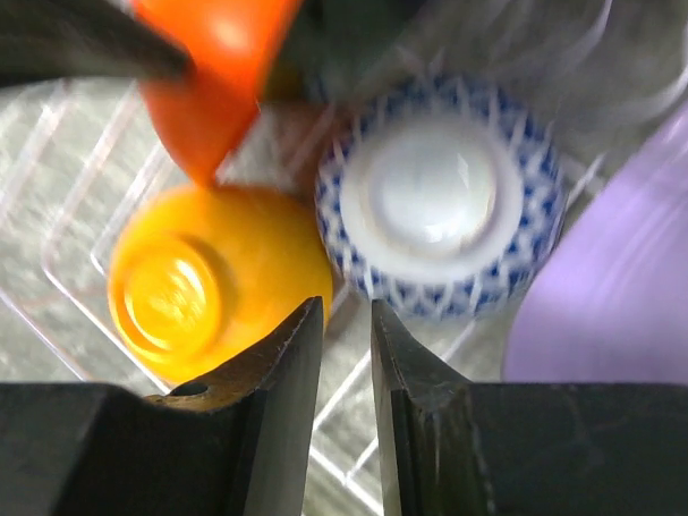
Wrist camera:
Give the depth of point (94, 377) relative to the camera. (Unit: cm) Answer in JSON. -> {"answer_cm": 29.6}
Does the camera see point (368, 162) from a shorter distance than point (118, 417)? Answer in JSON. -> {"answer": false}
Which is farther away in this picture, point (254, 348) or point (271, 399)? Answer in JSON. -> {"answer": "point (254, 348)"}
